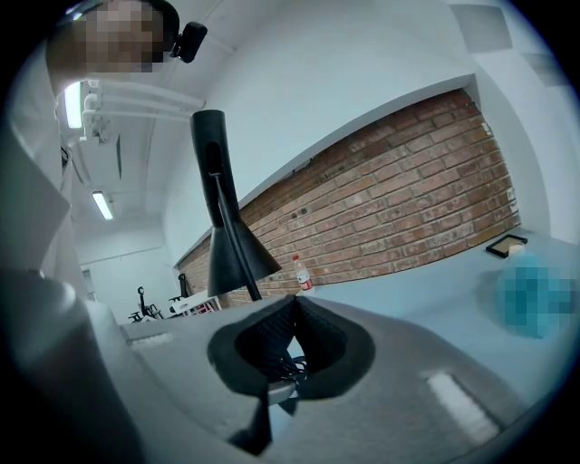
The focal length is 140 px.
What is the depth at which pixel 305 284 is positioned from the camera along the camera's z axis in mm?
688

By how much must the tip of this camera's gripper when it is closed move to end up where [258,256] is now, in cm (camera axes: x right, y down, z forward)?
(-4.1, -1.6, 7.8)

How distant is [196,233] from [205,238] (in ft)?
0.629

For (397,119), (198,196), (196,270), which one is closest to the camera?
(397,119)

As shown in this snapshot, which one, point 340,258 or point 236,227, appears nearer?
point 236,227

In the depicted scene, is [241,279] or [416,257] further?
[416,257]

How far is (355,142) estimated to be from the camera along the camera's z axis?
54.3 centimetres

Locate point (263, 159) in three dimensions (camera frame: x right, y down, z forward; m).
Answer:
(-0.163, -0.381, 0.688)

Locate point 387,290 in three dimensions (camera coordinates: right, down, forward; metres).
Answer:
(0.369, 0.241, 0.450)

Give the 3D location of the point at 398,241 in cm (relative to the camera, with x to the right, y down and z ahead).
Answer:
(46.3, 5.5, 51.8)

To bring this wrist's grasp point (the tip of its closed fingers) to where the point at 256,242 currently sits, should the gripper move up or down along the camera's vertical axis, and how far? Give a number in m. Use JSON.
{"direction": "up", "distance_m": 0.034}

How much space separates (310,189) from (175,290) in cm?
409.7

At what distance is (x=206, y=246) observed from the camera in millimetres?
1595

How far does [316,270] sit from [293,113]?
0.838m

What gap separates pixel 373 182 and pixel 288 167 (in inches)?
16.18

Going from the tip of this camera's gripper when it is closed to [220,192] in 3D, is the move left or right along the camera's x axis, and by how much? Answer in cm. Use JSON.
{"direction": "left", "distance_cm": 8.5}

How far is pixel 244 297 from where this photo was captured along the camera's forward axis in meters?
1.188

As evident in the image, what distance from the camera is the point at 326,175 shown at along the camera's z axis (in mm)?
650

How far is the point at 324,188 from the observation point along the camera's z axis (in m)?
0.667

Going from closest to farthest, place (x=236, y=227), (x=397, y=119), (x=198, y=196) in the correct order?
(x=236, y=227)
(x=397, y=119)
(x=198, y=196)

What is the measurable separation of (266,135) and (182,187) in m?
1.639

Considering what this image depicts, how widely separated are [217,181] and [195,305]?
1.692 meters

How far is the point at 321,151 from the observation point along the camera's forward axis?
0.641 m

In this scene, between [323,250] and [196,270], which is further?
[196,270]

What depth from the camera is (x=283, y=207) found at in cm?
82.6

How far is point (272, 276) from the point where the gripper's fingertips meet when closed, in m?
0.934

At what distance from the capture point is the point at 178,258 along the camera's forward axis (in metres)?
2.205
